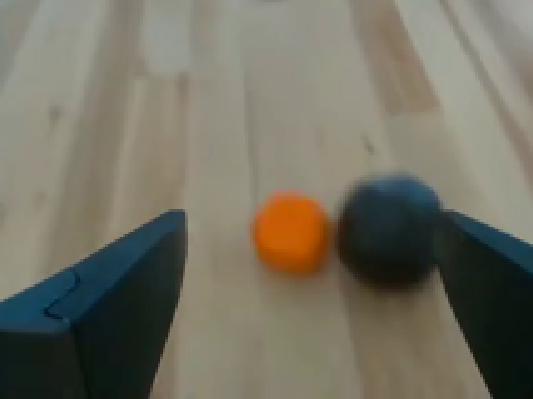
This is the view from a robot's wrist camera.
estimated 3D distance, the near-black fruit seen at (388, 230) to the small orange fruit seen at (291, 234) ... 0.049m
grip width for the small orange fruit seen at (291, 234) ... 0.040m
